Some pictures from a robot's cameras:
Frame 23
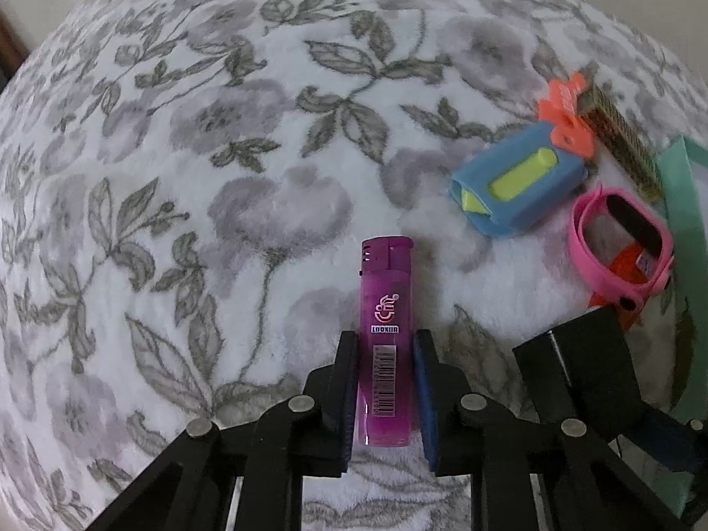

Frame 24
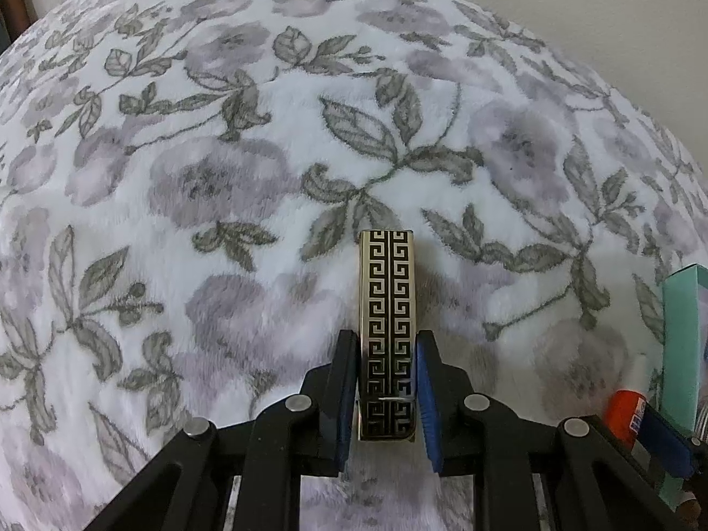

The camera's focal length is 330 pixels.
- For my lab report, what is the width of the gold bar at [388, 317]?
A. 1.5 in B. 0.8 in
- B.
